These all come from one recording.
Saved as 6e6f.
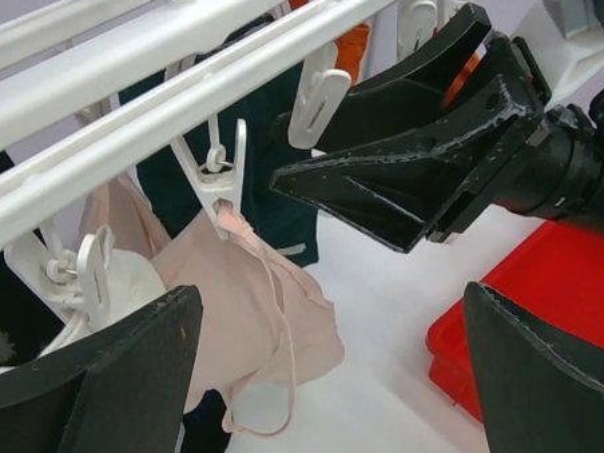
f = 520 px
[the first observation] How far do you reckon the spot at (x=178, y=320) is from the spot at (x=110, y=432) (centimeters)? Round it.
4
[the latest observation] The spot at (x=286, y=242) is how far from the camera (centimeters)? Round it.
47
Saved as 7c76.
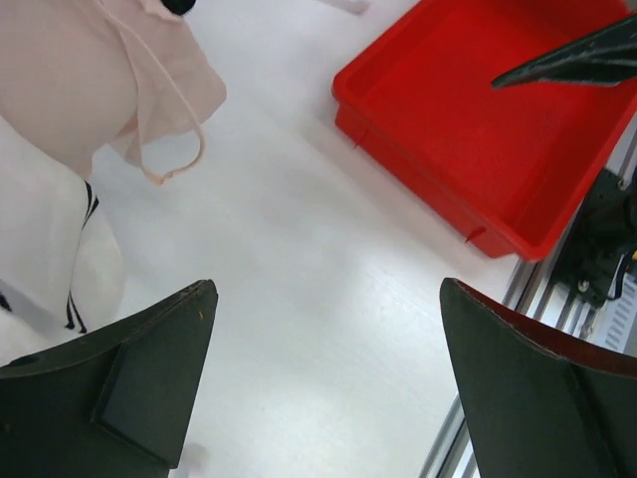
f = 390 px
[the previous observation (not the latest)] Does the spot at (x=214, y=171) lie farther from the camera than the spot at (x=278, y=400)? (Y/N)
N
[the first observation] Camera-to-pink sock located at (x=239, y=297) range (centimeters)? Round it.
26
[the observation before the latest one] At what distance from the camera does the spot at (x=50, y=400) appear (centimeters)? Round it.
8
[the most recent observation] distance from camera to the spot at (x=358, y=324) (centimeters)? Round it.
42
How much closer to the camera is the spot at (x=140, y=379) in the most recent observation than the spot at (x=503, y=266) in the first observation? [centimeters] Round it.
49
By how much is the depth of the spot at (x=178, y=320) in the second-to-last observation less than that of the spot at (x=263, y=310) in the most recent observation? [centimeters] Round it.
27
